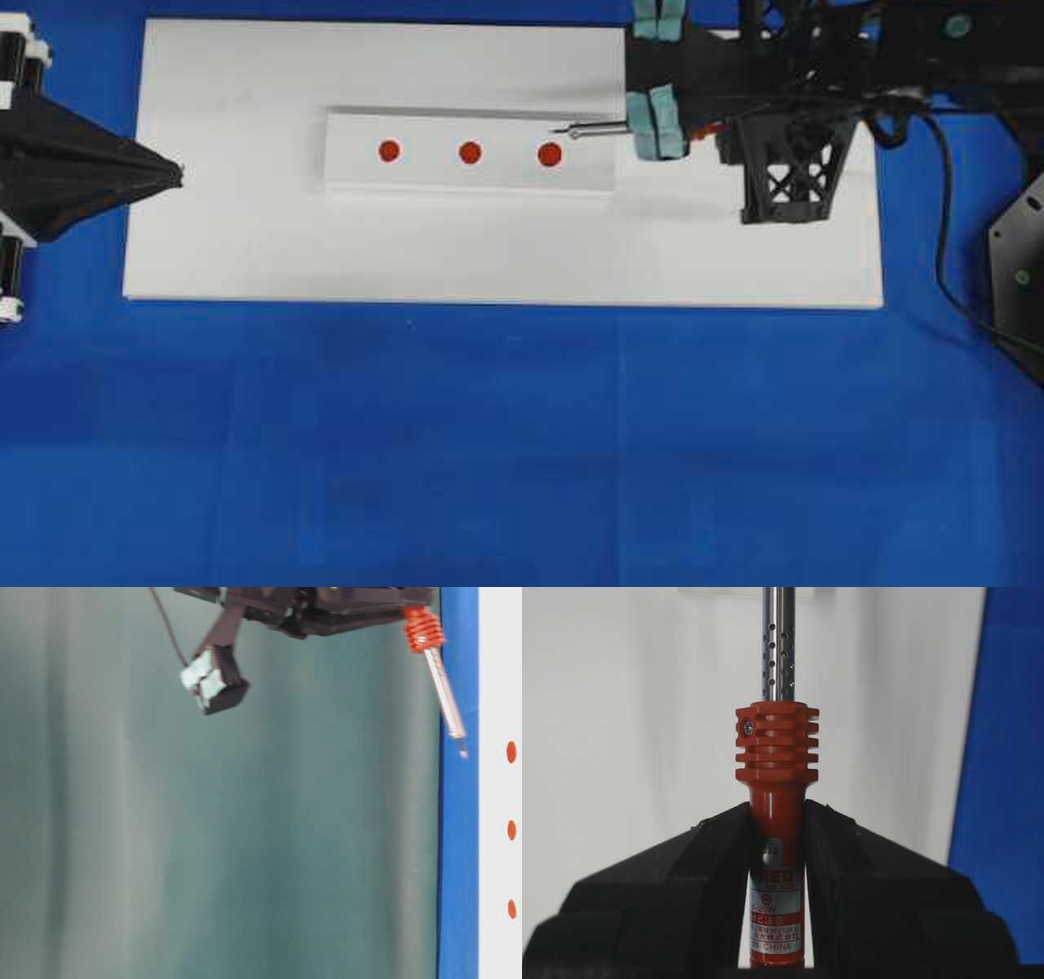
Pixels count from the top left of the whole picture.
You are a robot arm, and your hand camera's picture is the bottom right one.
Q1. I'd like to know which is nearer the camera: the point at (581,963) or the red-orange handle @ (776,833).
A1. point at (581,963)

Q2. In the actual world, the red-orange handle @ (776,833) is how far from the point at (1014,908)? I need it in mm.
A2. 224

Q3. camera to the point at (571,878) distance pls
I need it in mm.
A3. 254

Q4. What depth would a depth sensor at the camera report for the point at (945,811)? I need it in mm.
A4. 281

